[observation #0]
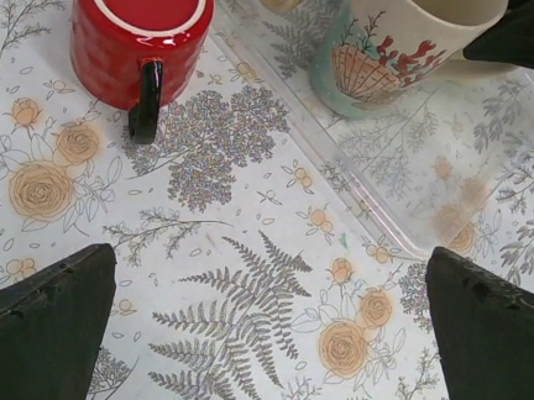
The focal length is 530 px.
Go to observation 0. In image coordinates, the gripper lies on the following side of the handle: right.
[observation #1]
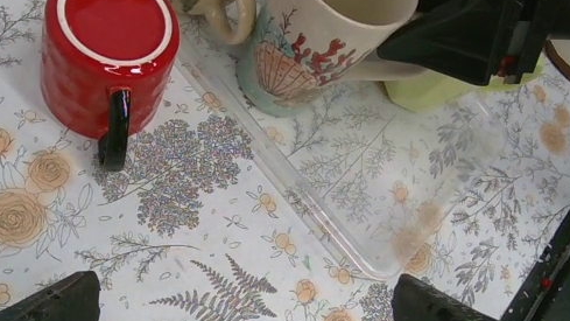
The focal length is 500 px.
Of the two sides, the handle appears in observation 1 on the left.
